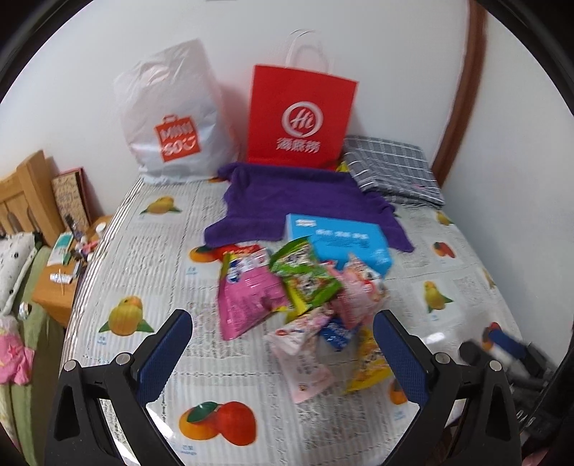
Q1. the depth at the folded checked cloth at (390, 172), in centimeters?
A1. Depth: 52.8 centimeters.

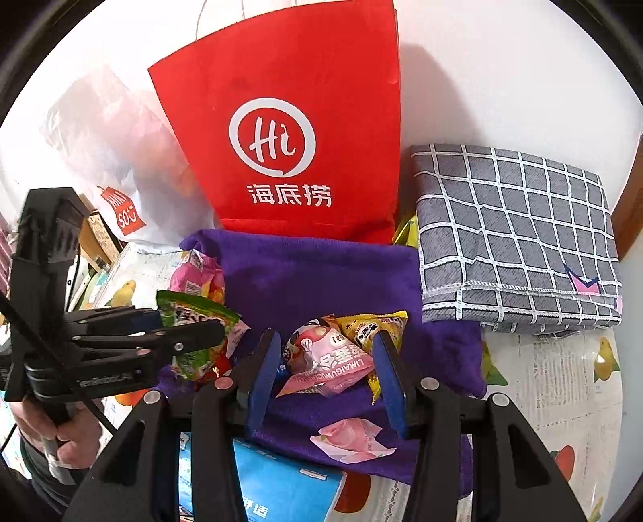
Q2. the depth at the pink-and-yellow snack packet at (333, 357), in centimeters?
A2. Depth: 17.2 centimeters.

